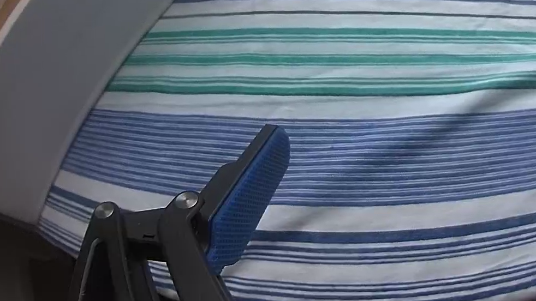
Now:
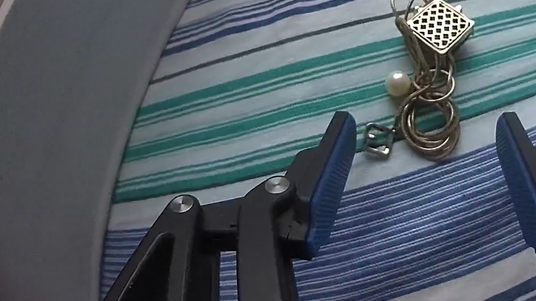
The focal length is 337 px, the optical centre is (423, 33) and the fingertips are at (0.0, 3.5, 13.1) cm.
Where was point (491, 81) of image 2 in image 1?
[386, 75]
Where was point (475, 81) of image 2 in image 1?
[374, 72]
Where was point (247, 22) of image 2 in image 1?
out of view
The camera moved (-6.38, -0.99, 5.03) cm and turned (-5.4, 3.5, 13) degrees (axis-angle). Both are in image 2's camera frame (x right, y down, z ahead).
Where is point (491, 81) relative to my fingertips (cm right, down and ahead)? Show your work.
In image 1: (386, 75)
Lens distortion: small
Corrected for the turn = (386, 75) rotated by (5.4, -3.5, -13) degrees = (372, 53)
Parallax in x = 372 - 491 = -119 px
Pixels from centre = 372 - 423 = -51 px
Depth = (focal length · move right - pixels from centre · move ahead) / parallax = (337 · (-6.38) - (-51) · 5.03) / (-119) = (-2150.06 - (-256.53)) / (-119) = -1893.53 / (-119) = 15.9 cm
Right of the camera = (x - centre x) · depth / focal length = (491 - 423) · 15.9 / 337 = 3.2 cm
Down from the camera = (y - centre y) · depth / focal length = (81 - 33) · 15.9 / 337 = 2.3 cm
Offset = (right, down, depth) - fingertips = (3.2, 2.3, 15.9) - (0.0, 3.5, 13.1) = (3.2, -1.2, 2.8) cm
If I closed now, would that point be between the fingertips? no
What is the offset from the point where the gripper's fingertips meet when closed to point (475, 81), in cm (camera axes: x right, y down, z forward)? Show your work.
In image 1: (374, 72)
Lens distortion: small
Corrected for the turn = (374, 72) rotated by (5.4, -3.5, -13) degrees = (360, 53)
Parallax in x = 360 - 475 = -115 px
Pixels from centre = 360 - 423 = -63 px
Depth = (focal length · move right - pixels from centre · move ahead) / parallax = (337 · (-6.38) - (-63) · 5.03) / (-115) = (-2150.06 - (-316.89)) / (-115) = -1833.17 / (-115) = 15.9 cm
Right of the camera = (x - centre x) · depth / focal length = (475 - 423) · 15.9 / 337 = 2.5 cm
Down from the camera = (y - centre y) · depth / focal length = (81 - 33) · 15.9 / 337 = 2.3 cm
Offset = (right, down, depth) - fingertips = (2.5, 2.3, 15.9) - (0.0, 3.5, 13.1) = (2.5, -1.2, 2.8) cm
If I closed now, would that point be between the fingertips? no
